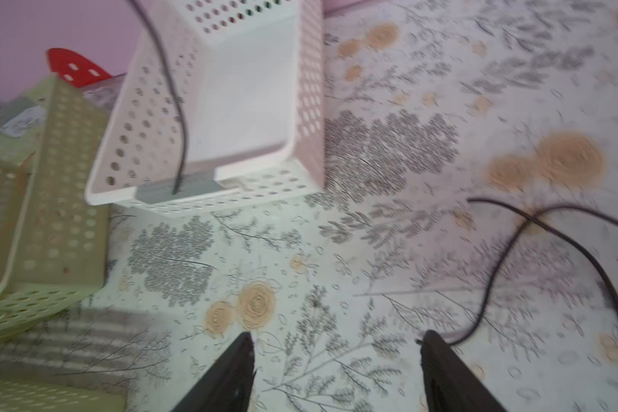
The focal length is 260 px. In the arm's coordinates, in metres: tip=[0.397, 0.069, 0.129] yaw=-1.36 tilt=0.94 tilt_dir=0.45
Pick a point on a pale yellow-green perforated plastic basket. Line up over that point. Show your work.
Pale yellow-green perforated plastic basket: pixel (95, 408)
Where the gripper would land: (380, 337)
Offset right in the image ≈ -0.243 m
Offset up in the image ≈ -0.051 m
Image right, in the arm's axes = (cos(yaw), sin(yaw)) = (cos(-1.36), sin(-1.36)) = (0.209, -0.978)
Image up, in the arm's axes = (-sin(yaw), cos(yaw)) = (0.978, 0.209)
Move = offset right * image right + offset up * image up = -0.243 * (0.209, -0.978) + (-0.051) * (0.978, 0.209) = (-0.101, 0.227) m
Target = tip + move = (0.397, 0.069) + (-0.101, 0.227) = (0.296, 0.296) m
Distance to move = sqrt((-0.101)^2 + 0.227^2) = 0.248 m
Already lined up (within 0.02 m)? 0.248 >= 0.02, so no
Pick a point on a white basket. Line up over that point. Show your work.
White basket: pixel (243, 39)
Where the gripper would land: (380, 337)
Offset right in the image ≈ -0.170 m
Offset up in the image ≈ 0.364 m
Image right, in the arm's axes = (cos(yaw), sin(yaw)) = (cos(-1.36), sin(-1.36)) = (0.209, -0.978)
Image up, in the arm's axes = (-sin(yaw), cos(yaw)) = (0.978, 0.209)
Move = offset right * image right + offset up * image up = -0.170 * (0.209, -0.978) + 0.364 * (0.978, 0.209) = (0.320, 0.242) m
Target = tip + move = (0.397, 0.069) + (0.320, 0.242) = (0.717, 0.311) m
Distance to move = sqrt(0.320^2 + 0.242^2) = 0.401 m
Already lined up (within 0.02 m)? 0.401 >= 0.02, so no
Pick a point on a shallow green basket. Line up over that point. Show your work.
Shallow green basket: pixel (39, 232)
Where the gripper would land: (380, 337)
Offset right in the image ≈ -0.325 m
Offset up in the image ≈ 0.088 m
Image right, in the arm's axes = (cos(yaw), sin(yaw)) = (cos(-1.36), sin(-1.36)) = (0.209, -0.978)
Image up, in the arm's axes = (-sin(yaw), cos(yaw)) = (0.978, 0.209)
Move = offset right * image right + offset up * image up = -0.325 * (0.209, -0.978) + 0.088 * (0.978, 0.209) = (0.018, 0.336) m
Target = tip + move = (0.397, 0.069) + (0.018, 0.336) = (0.415, 0.405) m
Distance to move = sqrt(0.018^2 + 0.336^2) = 0.336 m
Already lined up (within 0.02 m)? 0.336 >= 0.02, so no
